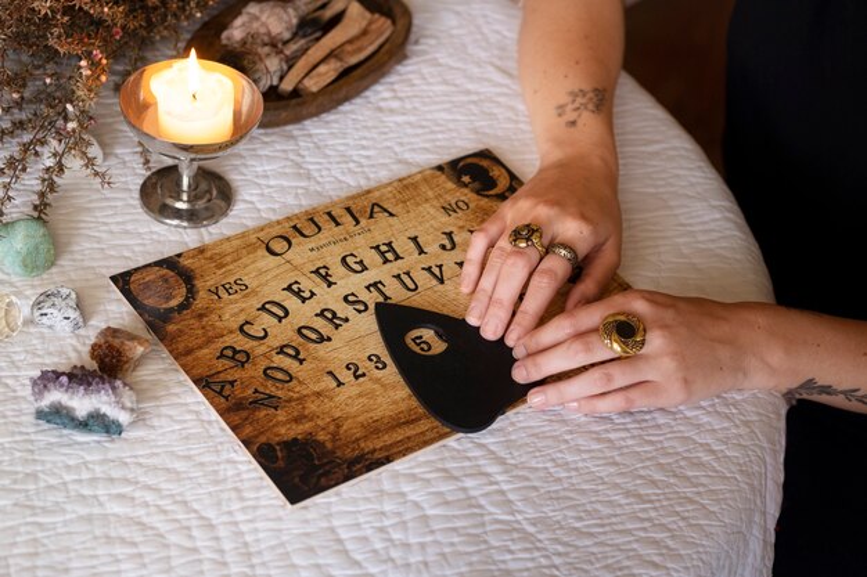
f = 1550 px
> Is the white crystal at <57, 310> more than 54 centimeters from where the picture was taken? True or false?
true
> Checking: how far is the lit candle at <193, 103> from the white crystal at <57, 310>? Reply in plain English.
From the lit candle at <193, 103> to the white crystal at <57, 310> it is 19.0 centimeters.
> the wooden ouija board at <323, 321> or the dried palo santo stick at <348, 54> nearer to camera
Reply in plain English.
Between the wooden ouija board at <323, 321> and the dried palo santo stick at <348, 54>, the one more in the foreground is the wooden ouija board.
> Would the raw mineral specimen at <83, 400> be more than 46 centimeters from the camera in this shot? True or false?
true
